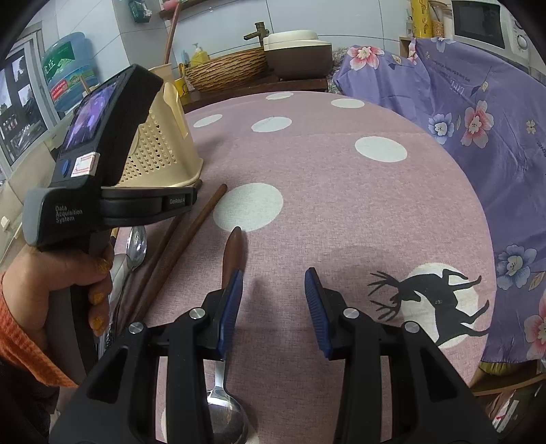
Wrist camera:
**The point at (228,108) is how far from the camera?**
470 millimeters.

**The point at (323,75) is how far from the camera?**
587 millimeters.

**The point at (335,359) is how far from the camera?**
66 millimeters.

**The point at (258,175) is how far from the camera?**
240 millimeters.

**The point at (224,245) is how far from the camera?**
179 millimeters.

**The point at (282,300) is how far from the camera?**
136 millimeters.

